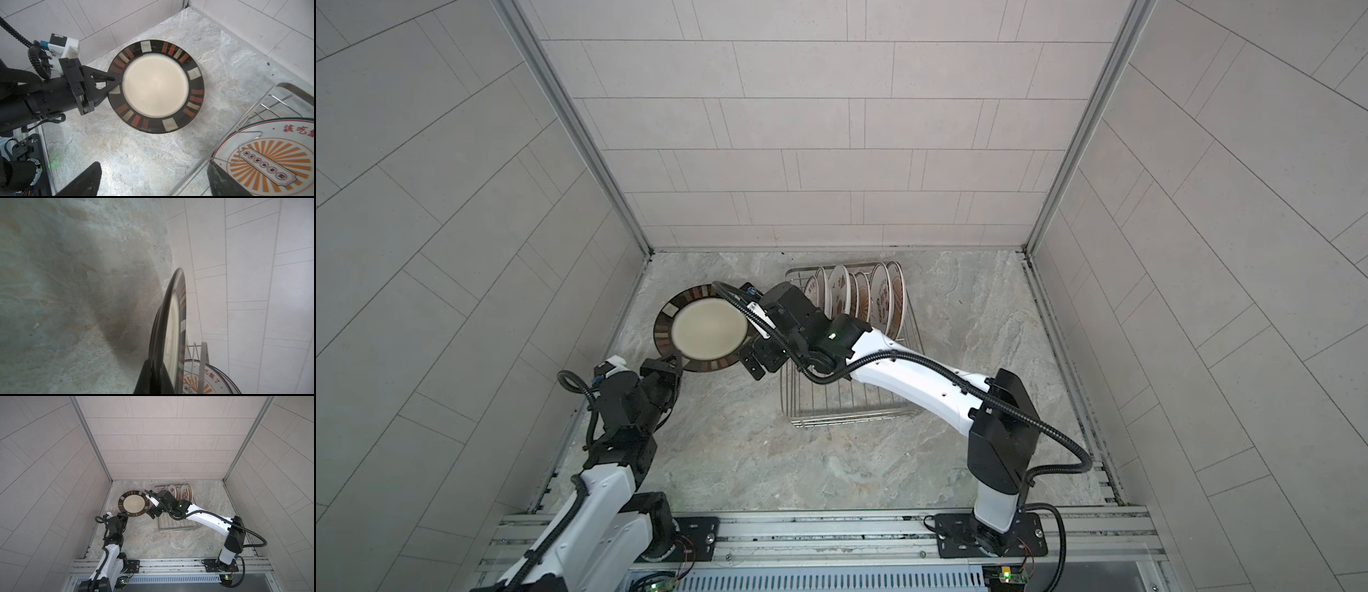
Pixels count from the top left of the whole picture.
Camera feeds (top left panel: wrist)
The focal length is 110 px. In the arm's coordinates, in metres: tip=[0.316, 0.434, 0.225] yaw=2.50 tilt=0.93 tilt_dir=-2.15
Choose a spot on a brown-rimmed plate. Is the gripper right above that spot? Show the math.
Brown-rimmed plate: at (155, 85)
Spot straight below the gripper: (157, 165)
Gap right in the image ≈ 0.004 m
Gap up in the image ≈ 0.158 m
Image right, in the arm's axes = (cos(yaw), sin(yaw)) = (cos(2.50), sin(2.50)) = (-0.801, 0.598)
Image up, in the arm's axes = (-sin(yaw), cos(yaw)) = (-0.598, -0.801)
Move = gap right × image right + gap up × image up = 0.004 × (-0.801, 0.598) + 0.158 × (-0.598, -0.801) = (-0.098, -0.124) m
New position = tip + move = (0.316, 0.434) + (-0.098, -0.124) = (0.218, 0.310) m
Distance to move = √((-0.098)² + (-0.124)²) = 0.158 m
Lined up (within 0.02 m)? 0.158 ≥ 0.02, so no
